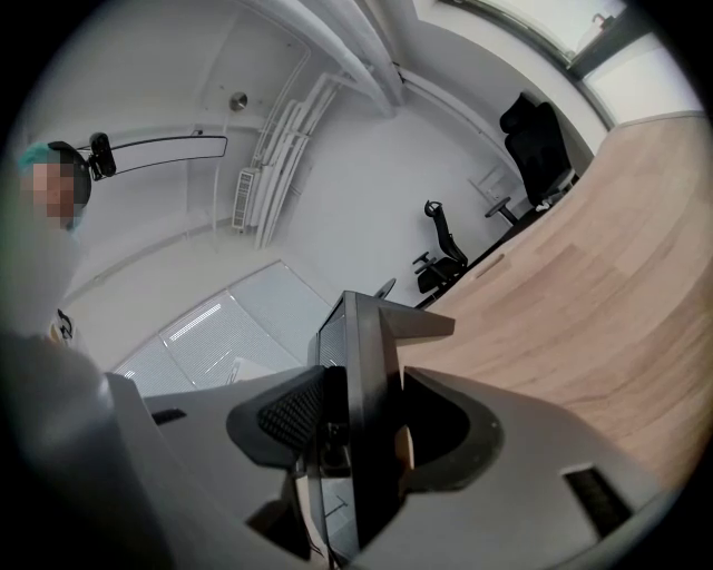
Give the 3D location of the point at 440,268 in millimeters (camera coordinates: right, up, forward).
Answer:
(872, 177, 1693)

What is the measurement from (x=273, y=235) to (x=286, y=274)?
93.6cm

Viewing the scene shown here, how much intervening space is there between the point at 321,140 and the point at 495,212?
2376 millimetres

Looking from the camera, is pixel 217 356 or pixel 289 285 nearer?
pixel 217 356

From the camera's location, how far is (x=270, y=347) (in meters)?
1.996

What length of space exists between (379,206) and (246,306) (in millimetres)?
2277

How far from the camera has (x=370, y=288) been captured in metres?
2.636

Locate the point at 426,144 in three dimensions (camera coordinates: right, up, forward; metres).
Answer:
(0.762, 1.606, 1.506)

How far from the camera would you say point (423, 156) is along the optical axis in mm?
1584

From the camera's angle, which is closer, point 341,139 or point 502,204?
point 502,204

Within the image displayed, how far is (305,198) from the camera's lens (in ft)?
8.009

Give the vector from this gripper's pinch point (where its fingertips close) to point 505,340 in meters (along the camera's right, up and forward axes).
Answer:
(0.257, -0.041, 0.121)

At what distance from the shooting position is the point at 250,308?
83.75 inches

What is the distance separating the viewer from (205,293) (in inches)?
72.84

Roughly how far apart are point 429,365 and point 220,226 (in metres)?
3.537

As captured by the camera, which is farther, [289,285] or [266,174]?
[289,285]

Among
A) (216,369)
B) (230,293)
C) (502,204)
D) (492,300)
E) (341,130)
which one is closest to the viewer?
(492,300)

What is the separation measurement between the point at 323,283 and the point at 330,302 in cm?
36.6

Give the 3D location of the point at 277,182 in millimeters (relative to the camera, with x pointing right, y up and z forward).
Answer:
(-1158, 1481, 2054)

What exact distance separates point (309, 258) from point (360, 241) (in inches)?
41.79

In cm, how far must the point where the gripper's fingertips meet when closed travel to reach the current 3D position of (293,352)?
238.3

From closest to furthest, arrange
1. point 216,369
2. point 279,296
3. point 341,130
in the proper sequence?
point 216,369 < point 341,130 < point 279,296

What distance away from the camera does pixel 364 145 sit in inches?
69.99

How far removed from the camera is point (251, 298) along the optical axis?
221.1 cm

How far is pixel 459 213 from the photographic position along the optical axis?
5.568 ft

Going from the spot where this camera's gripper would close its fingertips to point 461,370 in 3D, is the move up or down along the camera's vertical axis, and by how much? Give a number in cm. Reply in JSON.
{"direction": "down", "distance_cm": 10.7}

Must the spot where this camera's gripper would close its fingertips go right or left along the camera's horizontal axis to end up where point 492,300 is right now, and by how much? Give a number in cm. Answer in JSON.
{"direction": "right", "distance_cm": 31.0}
